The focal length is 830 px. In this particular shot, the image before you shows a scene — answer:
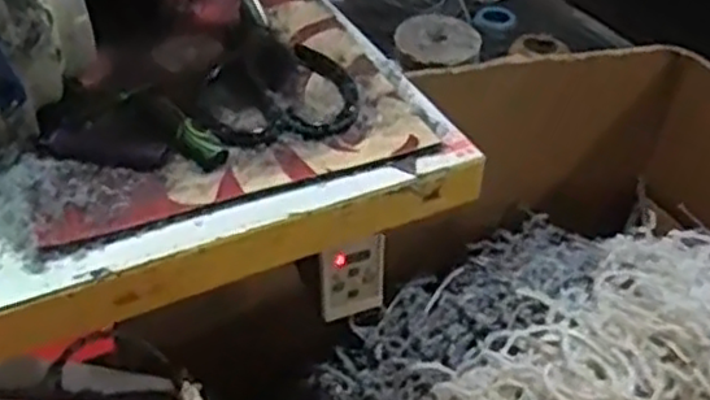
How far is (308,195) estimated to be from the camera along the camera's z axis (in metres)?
0.523

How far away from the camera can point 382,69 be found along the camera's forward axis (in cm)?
62.6

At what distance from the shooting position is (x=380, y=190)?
1.748ft

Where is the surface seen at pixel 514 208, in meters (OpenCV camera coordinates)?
(0.195, 0.010, 1.003)

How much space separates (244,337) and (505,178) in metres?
0.351

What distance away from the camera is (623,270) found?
28.54 inches

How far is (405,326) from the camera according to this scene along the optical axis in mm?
899

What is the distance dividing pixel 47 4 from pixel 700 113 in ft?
2.521

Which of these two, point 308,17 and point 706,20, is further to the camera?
point 706,20

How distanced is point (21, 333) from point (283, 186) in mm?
174

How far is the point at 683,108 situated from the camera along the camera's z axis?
3.273ft

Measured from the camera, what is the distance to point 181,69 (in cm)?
62.7

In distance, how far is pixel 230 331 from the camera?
900 millimetres

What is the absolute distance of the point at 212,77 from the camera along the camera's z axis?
60.6 centimetres

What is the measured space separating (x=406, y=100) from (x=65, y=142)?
0.769ft

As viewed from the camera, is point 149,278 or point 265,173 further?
point 265,173

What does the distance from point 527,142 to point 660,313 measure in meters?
0.321

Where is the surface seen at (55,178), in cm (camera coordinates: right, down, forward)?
(-18.6, -1.3, 51.7)

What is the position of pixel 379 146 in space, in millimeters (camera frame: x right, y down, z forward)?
(17, -36, 554)

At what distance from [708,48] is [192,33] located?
193.5 cm

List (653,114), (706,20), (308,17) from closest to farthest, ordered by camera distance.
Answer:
1. (308,17)
2. (653,114)
3. (706,20)

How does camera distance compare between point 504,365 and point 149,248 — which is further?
point 504,365

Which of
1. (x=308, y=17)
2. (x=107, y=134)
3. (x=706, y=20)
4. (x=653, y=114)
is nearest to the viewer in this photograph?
(x=107, y=134)
